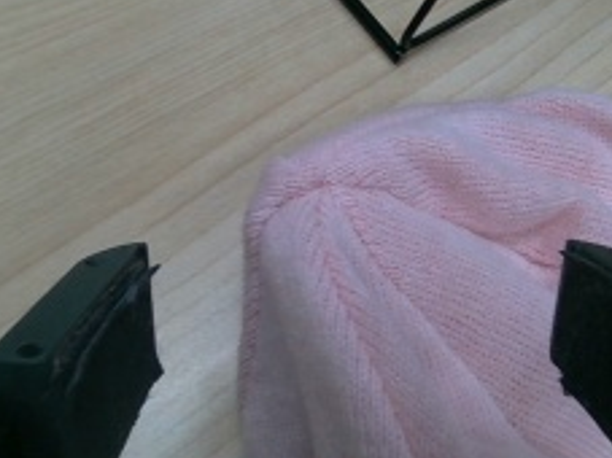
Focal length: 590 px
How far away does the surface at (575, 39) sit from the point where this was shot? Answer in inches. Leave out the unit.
8.2
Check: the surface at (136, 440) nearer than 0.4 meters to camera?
yep
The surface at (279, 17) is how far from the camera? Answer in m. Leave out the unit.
0.204
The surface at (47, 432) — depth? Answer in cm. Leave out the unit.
6.4
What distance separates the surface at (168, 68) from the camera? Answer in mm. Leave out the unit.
195
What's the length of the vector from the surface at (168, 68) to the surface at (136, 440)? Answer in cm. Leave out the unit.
11.7
